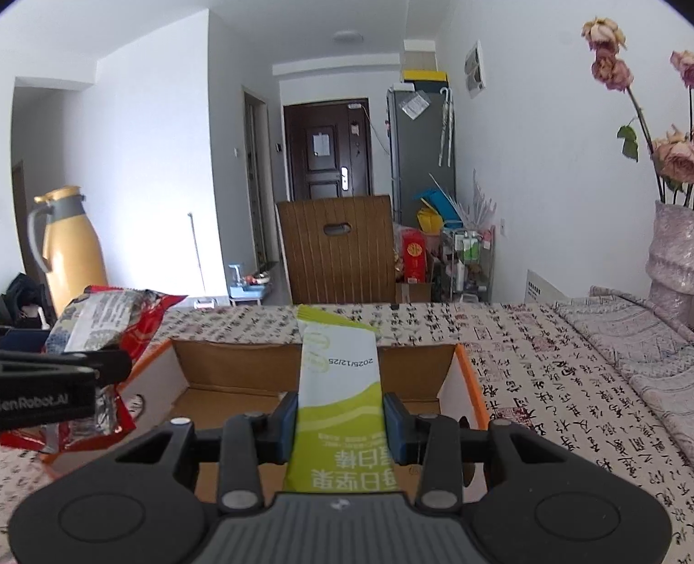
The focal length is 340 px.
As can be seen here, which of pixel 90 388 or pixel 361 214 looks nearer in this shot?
pixel 90 388

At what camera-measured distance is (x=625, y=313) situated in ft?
1.538

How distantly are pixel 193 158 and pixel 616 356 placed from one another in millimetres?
2876

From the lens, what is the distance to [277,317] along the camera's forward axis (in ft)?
1.932

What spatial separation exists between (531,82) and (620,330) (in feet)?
3.975

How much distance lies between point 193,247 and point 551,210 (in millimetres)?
2595

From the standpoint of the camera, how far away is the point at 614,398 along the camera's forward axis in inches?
11.53

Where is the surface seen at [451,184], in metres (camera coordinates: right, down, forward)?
(0.913, -0.869, 2.815)

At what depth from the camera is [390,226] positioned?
1158 millimetres

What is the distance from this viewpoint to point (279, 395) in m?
0.358

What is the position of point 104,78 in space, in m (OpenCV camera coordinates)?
(-2.297, -2.073, 2.212)

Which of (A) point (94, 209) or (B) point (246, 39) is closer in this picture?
(A) point (94, 209)

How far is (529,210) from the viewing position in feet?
4.422

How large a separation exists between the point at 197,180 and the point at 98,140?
4.246 feet

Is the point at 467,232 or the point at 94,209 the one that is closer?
the point at 467,232

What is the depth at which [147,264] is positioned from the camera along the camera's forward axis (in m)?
2.744

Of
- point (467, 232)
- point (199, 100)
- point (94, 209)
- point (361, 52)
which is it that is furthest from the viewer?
point (361, 52)

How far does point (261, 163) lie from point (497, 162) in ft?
9.420

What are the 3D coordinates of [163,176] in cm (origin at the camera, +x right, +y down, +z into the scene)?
(-154.6, -94.2, 249.7)

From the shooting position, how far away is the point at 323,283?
44.99 inches

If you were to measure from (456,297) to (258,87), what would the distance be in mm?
3255

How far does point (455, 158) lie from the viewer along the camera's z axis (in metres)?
2.728

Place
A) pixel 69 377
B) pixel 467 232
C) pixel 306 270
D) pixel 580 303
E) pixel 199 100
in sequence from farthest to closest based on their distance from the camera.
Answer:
pixel 199 100
pixel 467 232
pixel 306 270
pixel 580 303
pixel 69 377
